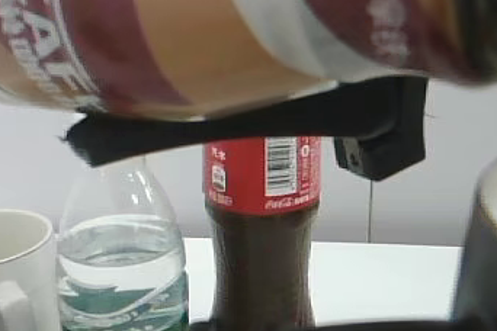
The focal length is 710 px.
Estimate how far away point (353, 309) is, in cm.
48.9
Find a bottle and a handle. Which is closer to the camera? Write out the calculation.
Bottle: pixel (119, 243), depth: about 30.4 cm
Handle: pixel (13, 307), depth: about 35.5 cm
Comparison: 30.4 < 35.5
Closer to the camera: bottle
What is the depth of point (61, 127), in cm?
61.3
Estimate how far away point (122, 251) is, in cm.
30.4
